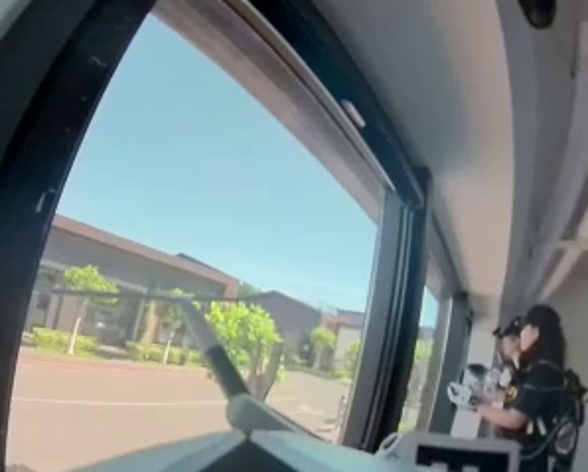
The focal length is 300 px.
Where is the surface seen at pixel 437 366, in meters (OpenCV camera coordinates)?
(1.039, 0.874, 1.924)

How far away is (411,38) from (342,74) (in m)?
0.18

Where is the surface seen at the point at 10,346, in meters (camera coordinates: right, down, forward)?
(-0.187, 0.067, 0.135)

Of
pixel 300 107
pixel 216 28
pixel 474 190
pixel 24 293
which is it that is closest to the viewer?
pixel 24 293

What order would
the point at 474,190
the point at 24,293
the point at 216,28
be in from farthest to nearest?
the point at 474,190 > the point at 216,28 > the point at 24,293

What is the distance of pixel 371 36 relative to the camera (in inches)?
21.26

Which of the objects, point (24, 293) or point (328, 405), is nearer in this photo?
point (24, 293)

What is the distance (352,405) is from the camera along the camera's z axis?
0.69 meters

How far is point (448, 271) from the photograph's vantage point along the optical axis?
159.0cm

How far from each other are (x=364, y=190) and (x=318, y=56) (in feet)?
1.33

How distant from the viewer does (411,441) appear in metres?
0.15

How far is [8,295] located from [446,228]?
52.81 inches

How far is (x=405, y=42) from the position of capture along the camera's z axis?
1.759 feet

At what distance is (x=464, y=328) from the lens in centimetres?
224.5

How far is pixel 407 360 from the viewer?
71.4 centimetres

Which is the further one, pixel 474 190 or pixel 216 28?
pixel 474 190

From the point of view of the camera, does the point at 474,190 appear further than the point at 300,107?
Yes

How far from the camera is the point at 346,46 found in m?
0.57

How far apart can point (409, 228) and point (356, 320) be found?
29.2cm

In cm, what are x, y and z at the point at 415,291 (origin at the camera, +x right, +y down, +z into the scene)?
(32.2, 13.7, 76.8)

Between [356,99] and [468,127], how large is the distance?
354 mm

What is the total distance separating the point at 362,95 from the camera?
1.781 ft

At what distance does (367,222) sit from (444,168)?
0.30 metres
